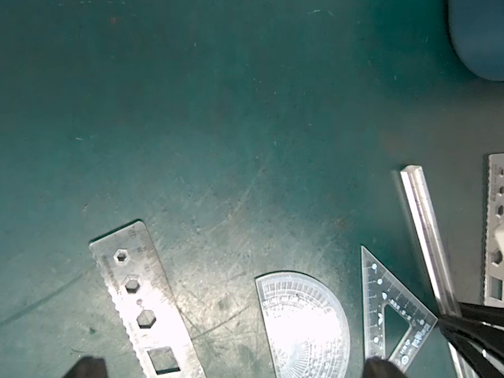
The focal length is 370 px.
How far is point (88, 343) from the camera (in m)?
0.206
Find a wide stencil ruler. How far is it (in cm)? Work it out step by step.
Position in the image: (128, 260)
Opposite edges: (141, 366), (192, 344)
Size in pixels = √((192 − 141)² + (366 − 344)²) = 56 px
True size ≈ 3.1 cm
Depth = focal length × true size ÷ size in pixels = 370 × 3.1 ÷ 56 = 20.5 cm
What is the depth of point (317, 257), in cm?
24.5
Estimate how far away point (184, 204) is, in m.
0.216
